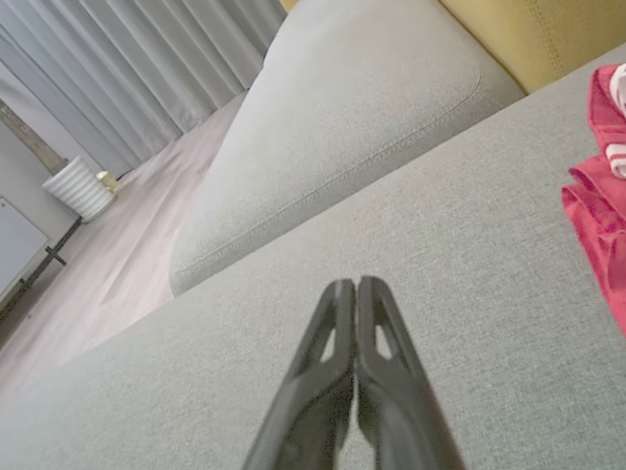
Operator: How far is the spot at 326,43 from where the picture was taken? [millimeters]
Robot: Around 1183mm.
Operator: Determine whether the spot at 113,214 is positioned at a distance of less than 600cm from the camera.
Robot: Yes.
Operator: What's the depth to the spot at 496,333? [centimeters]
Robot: Depth: 24.1cm.
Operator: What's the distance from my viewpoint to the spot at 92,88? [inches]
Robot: Estimated at 159.6in.
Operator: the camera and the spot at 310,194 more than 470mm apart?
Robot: Yes.
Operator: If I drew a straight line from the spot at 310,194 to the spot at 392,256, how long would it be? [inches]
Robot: Best guess: 13.3in.
